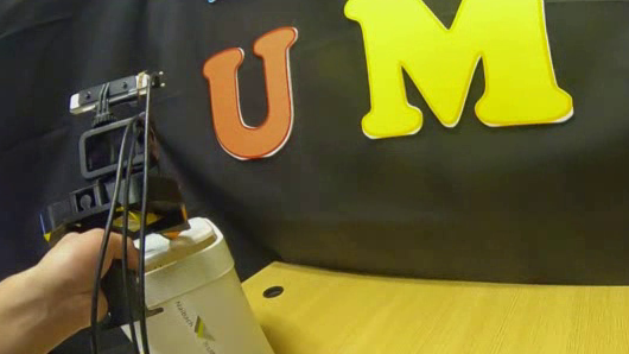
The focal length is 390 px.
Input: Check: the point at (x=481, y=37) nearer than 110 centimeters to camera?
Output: Yep
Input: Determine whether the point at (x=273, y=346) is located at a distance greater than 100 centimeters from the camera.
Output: Nope
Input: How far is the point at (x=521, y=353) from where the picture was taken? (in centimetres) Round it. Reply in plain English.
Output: It's roughly 44 centimeters from the lens.
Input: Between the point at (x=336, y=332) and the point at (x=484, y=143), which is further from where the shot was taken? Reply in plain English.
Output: The point at (x=336, y=332) is the more distant one.
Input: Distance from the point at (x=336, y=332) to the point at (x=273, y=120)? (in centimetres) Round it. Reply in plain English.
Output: That's roughly 50 centimeters.
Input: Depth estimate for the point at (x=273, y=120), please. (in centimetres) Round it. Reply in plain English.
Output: Depth: 82 centimeters.
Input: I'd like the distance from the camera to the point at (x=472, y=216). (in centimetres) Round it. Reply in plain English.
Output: 60 centimeters or so.
